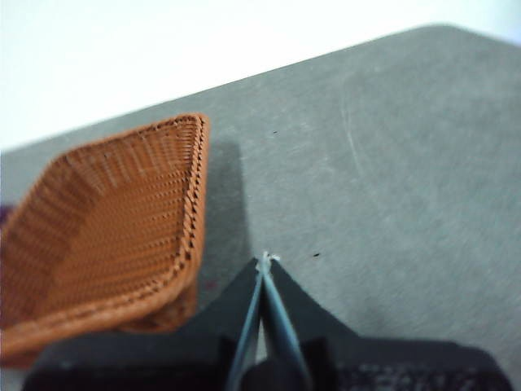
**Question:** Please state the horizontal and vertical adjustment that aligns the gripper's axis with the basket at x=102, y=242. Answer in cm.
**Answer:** 16 to the left, 10 down

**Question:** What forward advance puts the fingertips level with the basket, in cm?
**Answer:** 20

